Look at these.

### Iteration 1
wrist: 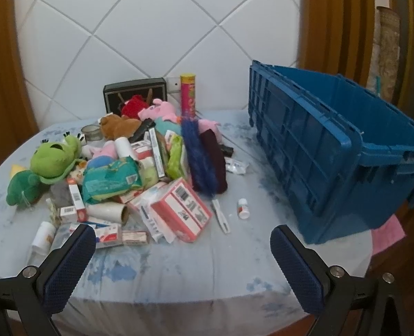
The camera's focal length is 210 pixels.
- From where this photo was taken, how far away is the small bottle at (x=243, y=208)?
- Along the camera's viewing axis, the small bottle at (x=243, y=208) is 51.9 cm out.
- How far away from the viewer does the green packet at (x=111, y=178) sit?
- Relative to the camera, the green packet at (x=111, y=178) sits at a depth of 44.6 cm.
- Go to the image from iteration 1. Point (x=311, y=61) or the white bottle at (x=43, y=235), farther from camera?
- When point (x=311, y=61) and the white bottle at (x=43, y=235) are compared by camera distance, the farther is point (x=311, y=61).
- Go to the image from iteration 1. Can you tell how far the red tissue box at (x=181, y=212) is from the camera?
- In camera coordinates, the red tissue box at (x=181, y=212) has a depth of 42.7 cm.

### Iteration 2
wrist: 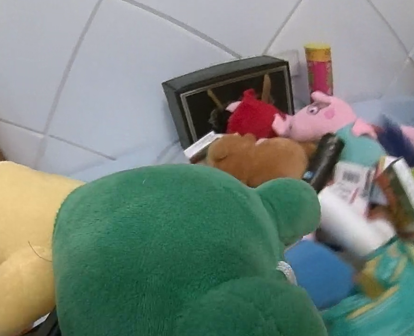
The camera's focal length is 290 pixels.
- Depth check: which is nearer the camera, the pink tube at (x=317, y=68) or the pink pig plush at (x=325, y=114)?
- The nearer to the camera, of the pink tube at (x=317, y=68) and the pink pig plush at (x=325, y=114), is the pink pig plush.

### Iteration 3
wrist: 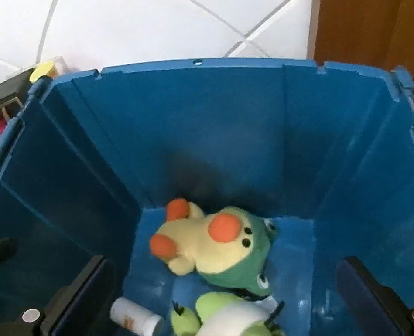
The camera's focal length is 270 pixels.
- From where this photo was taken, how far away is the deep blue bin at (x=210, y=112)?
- The scene depth at the deep blue bin at (x=210, y=112) is 29.0 cm.
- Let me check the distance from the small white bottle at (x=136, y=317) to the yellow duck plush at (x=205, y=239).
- The distance of the small white bottle at (x=136, y=317) from the yellow duck plush at (x=205, y=239) is about 16.4 cm.
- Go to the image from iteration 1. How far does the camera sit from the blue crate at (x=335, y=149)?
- The camera is separated from the blue crate at (x=335, y=149) by 28.6 cm.
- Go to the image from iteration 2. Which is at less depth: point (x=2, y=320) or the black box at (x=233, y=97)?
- Depth-wise, of point (x=2, y=320) and the black box at (x=233, y=97), the nearer is point (x=2, y=320).

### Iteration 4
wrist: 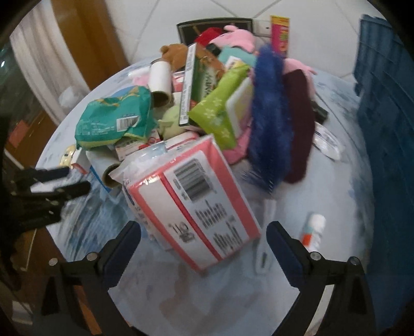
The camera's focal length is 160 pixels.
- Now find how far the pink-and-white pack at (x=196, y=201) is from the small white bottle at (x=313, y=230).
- From the small white bottle at (x=313, y=230) to the pink-and-white pack at (x=196, y=201) it is 14.8 cm.
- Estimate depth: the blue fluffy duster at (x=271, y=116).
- The blue fluffy duster at (x=271, y=116) appears at a camera distance of 19.3 cm.
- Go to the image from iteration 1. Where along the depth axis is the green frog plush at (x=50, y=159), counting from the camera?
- The z-distance from the camera to the green frog plush at (x=50, y=159) is 46.5 cm.
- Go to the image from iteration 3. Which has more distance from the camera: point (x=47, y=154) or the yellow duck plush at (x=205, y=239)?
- Seen from the camera, of the yellow duck plush at (x=205, y=239) and point (x=47, y=154) the further one is the yellow duck plush at (x=205, y=239).
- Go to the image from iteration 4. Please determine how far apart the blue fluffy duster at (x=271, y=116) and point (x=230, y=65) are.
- The direct distance between the blue fluffy duster at (x=271, y=116) and point (x=230, y=65) works out to 13.4 cm.
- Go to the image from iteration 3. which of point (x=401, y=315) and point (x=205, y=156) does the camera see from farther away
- Checking point (x=401, y=315) against point (x=205, y=156), the farther from the camera turns out to be point (x=205, y=156).
